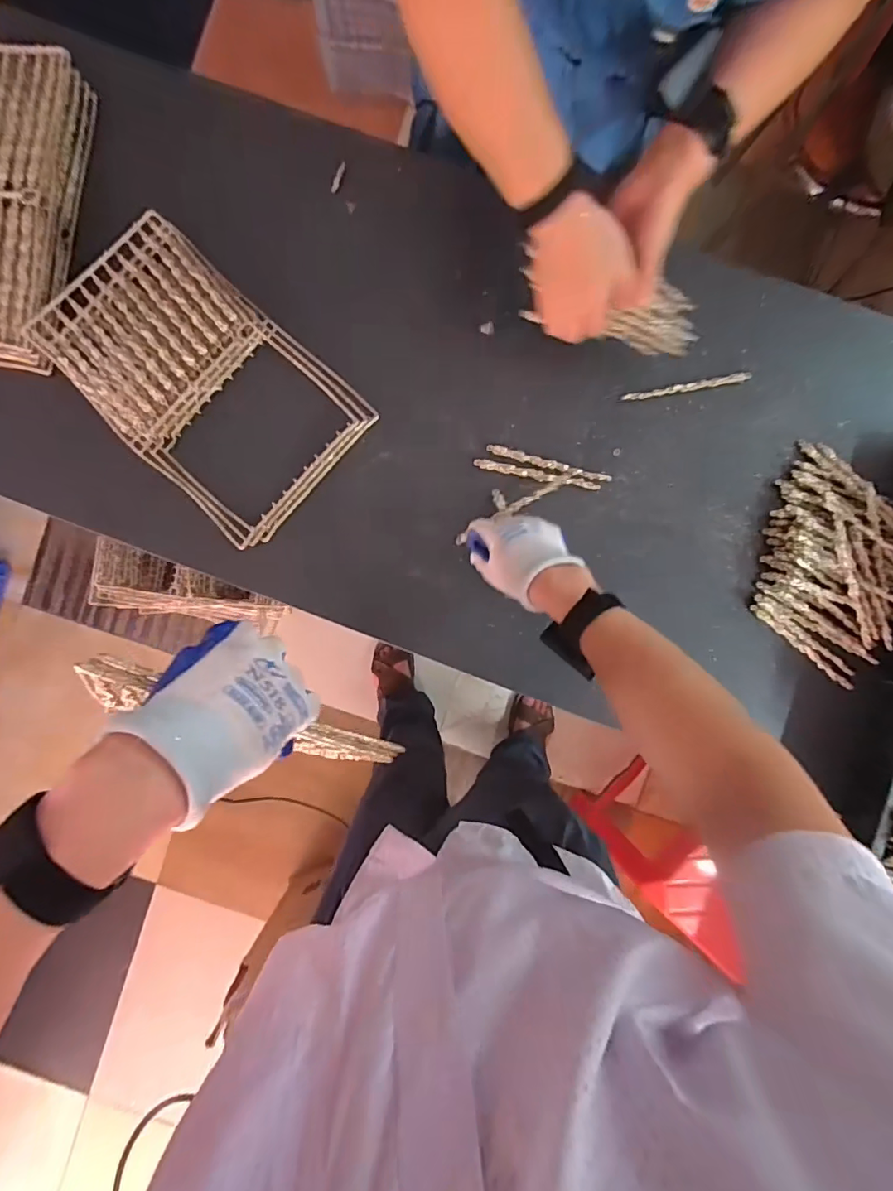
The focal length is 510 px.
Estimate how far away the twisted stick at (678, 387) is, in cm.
65.3
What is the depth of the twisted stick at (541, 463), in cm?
64.7
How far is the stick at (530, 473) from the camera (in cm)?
64.6
